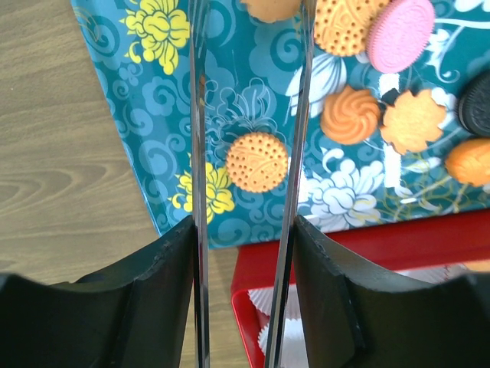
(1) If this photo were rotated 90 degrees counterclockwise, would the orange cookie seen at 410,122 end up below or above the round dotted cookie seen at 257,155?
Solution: above
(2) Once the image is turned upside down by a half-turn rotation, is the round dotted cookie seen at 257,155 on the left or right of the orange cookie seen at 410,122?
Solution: right
